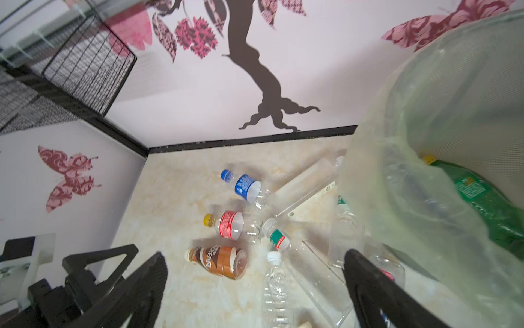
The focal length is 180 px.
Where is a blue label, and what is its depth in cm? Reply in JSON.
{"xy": [244, 182], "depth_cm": 46.7}
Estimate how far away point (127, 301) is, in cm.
6.8
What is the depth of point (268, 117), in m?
0.552
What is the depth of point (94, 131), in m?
0.633
